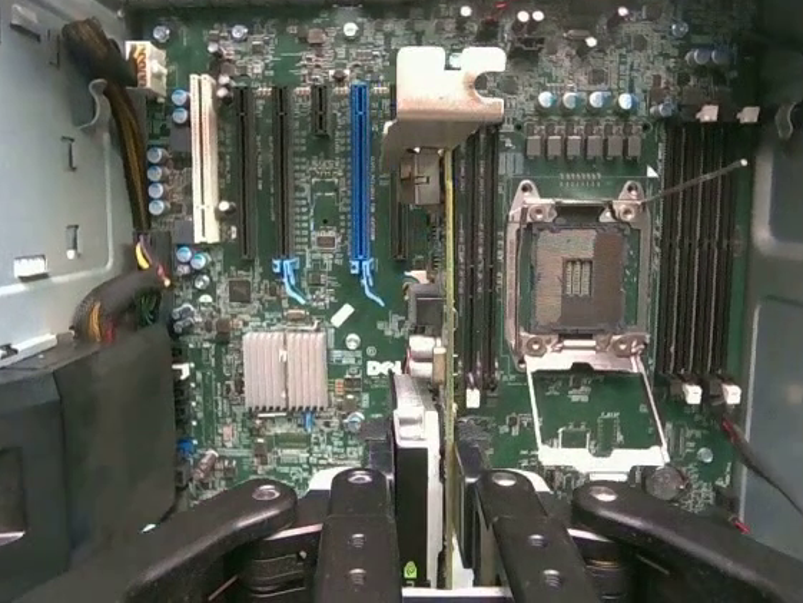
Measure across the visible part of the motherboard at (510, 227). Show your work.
Real span: about 31.7 cm
Edges: (155, 219), (747, 233)
Apparent span = sqrt((747 - 155)^2 + (233 - 219)^2) = 592 px
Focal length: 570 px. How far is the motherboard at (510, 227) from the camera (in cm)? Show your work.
Distance from the camera = focal length * real span / apparent span = 570 * 31.7 / 592 = 30.5 cm
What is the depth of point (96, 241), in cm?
26.7
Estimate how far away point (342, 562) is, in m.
0.08
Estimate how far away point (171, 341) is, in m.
0.29
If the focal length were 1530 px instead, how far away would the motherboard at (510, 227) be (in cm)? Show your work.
Distance from the camera = focal length * real span / apparent span = 1530 * 31.7 / 592 = 81.9 cm
